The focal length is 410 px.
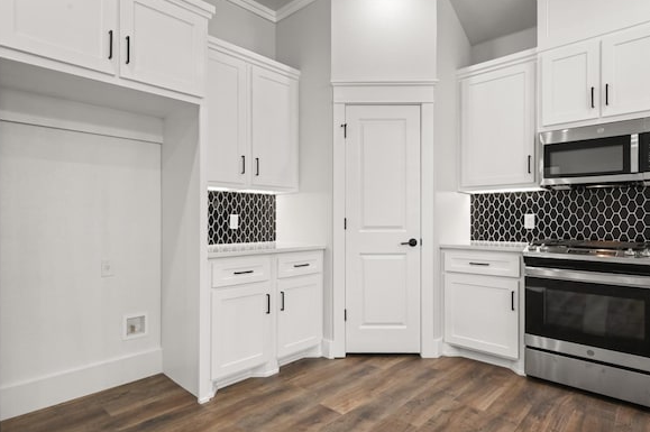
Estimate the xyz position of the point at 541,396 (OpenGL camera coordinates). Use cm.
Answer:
(141, -118, -267)

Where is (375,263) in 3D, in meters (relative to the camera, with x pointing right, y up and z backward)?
(0.42, -0.40, -3.42)

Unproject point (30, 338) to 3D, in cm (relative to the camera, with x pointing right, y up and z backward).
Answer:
(-176, -73, -239)

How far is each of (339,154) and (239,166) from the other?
2.74 ft

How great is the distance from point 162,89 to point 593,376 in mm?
3250

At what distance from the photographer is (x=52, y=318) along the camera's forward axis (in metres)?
2.48

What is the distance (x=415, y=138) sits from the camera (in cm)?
343

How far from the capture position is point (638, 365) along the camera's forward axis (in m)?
2.52

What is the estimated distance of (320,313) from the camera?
3.42 m

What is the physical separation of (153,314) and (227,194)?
1.12 meters

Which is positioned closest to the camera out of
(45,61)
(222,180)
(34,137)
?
(45,61)

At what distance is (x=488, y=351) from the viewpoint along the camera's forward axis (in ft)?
10.5

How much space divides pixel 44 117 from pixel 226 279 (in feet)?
4.84

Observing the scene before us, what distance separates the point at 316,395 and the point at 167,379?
1079mm

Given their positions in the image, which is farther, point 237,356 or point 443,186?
point 443,186

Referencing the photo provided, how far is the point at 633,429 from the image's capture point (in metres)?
2.25

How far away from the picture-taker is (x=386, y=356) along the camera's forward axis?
3398 millimetres

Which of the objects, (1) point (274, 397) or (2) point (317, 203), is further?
(2) point (317, 203)

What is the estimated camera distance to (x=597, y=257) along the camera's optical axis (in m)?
2.67

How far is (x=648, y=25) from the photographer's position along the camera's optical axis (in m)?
2.73

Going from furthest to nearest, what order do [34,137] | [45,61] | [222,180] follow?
[222,180] → [34,137] → [45,61]

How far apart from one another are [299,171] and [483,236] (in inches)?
72.3

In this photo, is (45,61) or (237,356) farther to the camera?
(237,356)
